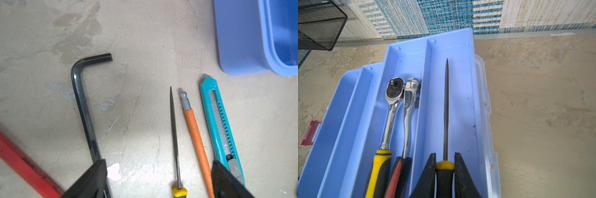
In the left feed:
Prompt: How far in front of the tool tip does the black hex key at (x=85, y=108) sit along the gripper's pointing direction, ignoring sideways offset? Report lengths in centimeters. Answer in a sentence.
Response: The fingertips would draw level with the black hex key at (x=85, y=108) after a forward move of 6.2 centimeters.

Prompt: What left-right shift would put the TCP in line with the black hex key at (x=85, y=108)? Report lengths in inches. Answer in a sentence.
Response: The sideways correction needed to align the end effector with the black hex key at (x=85, y=108) is 3.0 inches left.

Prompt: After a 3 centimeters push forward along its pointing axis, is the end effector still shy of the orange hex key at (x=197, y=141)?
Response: yep

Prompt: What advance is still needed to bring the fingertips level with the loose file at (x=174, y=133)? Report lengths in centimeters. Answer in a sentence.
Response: The gripper's remaining advance to be level with the loose file at (x=174, y=133) is 6.8 centimeters.

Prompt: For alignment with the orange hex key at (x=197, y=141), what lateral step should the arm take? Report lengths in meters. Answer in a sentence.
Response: Measured left/right from the fingertips, the orange hex key at (x=197, y=141) sits 0.051 meters right.

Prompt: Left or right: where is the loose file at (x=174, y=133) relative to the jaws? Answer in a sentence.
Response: Aligning the TCP with the loose file at (x=174, y=133) requires a shift to the right.

